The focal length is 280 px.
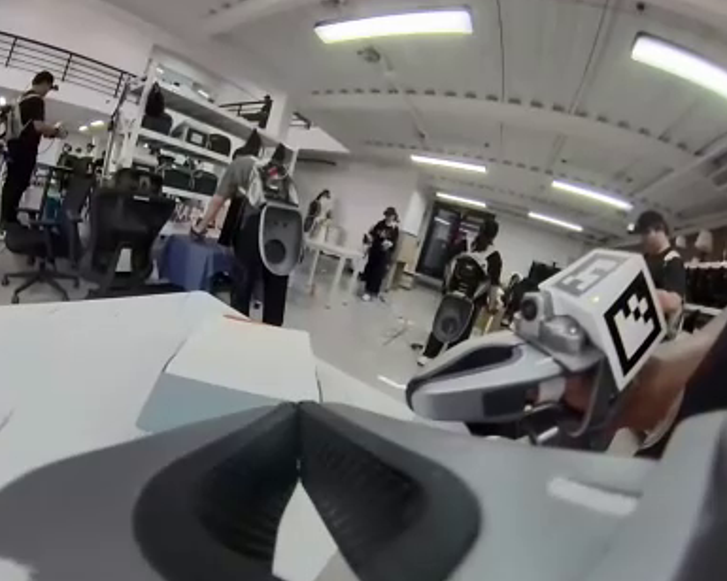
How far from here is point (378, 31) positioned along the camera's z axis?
1.645 meters

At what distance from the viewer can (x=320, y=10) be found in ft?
5.919

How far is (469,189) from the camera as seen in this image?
567.0 cm

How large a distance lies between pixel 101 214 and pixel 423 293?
217.50 inches

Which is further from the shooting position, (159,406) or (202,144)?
(202,144)

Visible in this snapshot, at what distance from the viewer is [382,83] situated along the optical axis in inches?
120.39

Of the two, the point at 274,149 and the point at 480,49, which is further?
the point at 274,149

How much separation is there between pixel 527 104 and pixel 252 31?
3.074 meters

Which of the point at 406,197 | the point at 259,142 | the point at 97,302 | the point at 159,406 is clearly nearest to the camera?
the point at 159,406

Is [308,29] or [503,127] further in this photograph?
[503,127]

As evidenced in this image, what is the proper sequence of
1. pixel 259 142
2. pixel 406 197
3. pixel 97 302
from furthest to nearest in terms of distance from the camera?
pixel 406 197, pixel 259 142, pixel 97 302

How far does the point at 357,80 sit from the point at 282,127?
4.033 feet

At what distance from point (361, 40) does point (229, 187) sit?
203.5 centimetres

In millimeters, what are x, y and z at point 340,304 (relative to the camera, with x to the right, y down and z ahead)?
(-310, 201, 4016)

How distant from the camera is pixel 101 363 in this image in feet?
1.105

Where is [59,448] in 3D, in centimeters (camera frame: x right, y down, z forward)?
(-32.3, 19.4, 18.4)

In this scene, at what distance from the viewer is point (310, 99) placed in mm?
3651

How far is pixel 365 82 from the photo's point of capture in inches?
121.34

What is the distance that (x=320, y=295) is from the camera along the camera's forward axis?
4228mm

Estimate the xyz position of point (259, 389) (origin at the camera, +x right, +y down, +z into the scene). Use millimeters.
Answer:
(-128, 131, 341)

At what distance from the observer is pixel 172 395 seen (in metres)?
0.278

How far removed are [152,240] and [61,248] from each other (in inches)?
31.16

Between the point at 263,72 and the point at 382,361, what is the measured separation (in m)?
3.796
